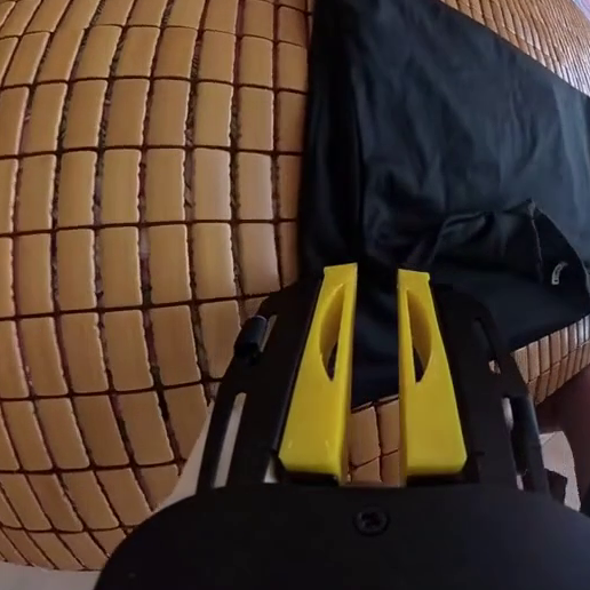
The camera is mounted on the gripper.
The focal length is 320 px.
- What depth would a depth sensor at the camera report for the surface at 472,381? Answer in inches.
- 2.8 in
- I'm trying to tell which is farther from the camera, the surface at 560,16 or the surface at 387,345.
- The surface at 560,16
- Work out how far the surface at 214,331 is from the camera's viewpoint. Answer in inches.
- 6.4 in
